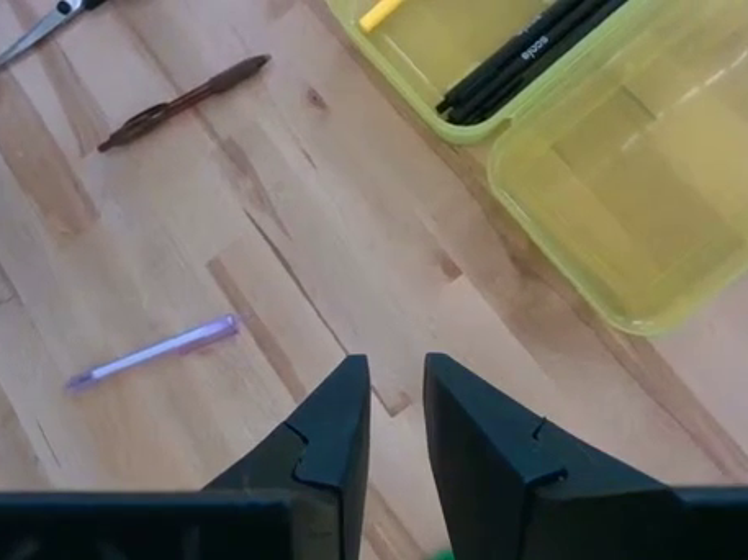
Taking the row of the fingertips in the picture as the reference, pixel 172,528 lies below it.
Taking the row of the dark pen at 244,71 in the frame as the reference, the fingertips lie below it.
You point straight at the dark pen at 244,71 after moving 3.5 inches left and 2.7 inches up.
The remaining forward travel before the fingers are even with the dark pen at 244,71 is 11.9 inches.
